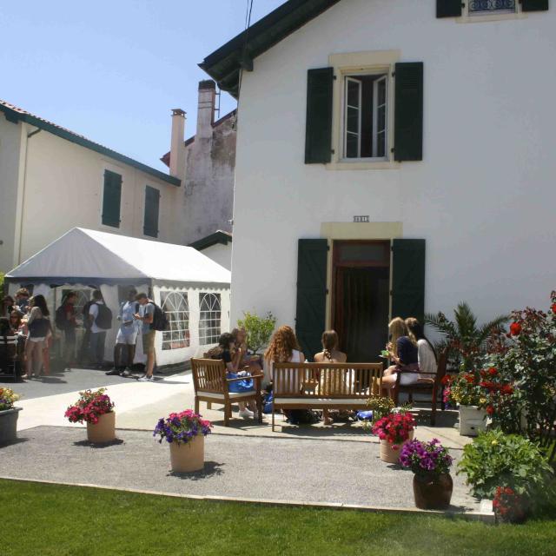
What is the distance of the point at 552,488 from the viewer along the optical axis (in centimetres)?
509

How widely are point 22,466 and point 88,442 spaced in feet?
3.45

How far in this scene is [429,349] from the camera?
28.9 ft

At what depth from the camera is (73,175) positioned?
19.8 meters

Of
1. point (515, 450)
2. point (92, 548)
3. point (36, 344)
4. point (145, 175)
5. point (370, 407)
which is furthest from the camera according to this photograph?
point (145, 175)

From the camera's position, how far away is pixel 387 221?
1066cm

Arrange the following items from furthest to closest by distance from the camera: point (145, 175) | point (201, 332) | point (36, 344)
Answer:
point (145, 175)
point (201, 332)
point (36, 344)

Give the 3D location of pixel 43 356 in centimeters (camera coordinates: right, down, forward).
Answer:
(-448, 150, 1338)

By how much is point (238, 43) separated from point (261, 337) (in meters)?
4.63

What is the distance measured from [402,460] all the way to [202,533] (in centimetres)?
155

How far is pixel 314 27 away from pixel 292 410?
6.22m

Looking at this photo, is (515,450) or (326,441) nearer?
(515,450)

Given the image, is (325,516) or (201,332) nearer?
(325,516)

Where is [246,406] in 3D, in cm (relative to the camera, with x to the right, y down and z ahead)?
(-41, 167, 917)

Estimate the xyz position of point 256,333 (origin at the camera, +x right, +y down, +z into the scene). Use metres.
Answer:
(-0.33, 0.85, 10.77)

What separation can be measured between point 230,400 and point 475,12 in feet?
22.9

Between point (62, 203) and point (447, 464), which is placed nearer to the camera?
point (447, 464)

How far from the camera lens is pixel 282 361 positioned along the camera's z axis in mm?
8664

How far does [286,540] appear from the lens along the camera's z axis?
438cm

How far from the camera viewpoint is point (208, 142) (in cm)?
2472

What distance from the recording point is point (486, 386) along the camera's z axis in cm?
616

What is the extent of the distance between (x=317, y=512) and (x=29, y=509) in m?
2.05

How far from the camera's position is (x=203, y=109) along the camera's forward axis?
2473 centimetres
